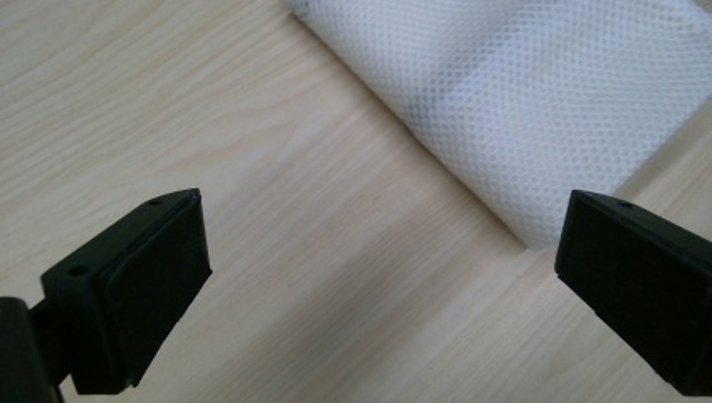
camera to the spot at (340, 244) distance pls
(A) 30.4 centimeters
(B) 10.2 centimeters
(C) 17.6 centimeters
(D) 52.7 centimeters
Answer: (C)
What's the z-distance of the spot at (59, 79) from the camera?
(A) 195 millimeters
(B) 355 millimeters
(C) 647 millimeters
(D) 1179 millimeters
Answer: (A)
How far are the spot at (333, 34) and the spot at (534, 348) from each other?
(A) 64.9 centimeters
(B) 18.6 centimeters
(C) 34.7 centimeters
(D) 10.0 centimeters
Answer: (B)
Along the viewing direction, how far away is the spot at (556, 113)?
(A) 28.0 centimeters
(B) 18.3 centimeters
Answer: (B)
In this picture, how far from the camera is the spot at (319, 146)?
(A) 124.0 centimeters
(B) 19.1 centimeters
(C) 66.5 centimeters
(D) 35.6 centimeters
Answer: (B)
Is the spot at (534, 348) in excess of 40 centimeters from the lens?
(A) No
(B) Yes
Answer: (A)
